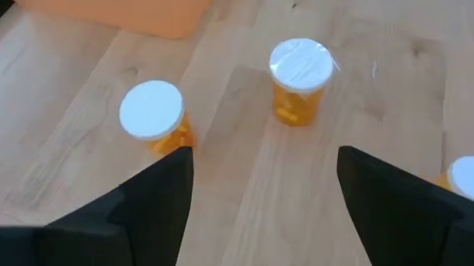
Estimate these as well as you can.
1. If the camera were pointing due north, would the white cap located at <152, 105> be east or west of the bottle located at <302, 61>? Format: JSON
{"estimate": "west"}
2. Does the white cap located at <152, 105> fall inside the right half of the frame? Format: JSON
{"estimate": "no"}
